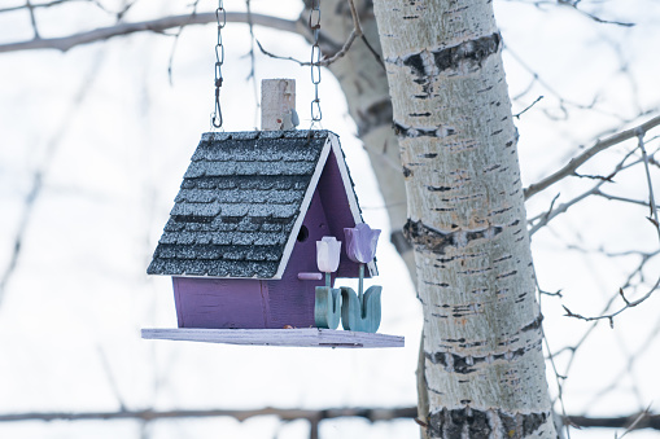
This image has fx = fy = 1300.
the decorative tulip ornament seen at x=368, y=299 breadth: 0.04 m
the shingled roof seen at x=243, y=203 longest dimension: 0.22 m
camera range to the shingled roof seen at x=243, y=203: 1.25 m
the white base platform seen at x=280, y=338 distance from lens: 1.18 m
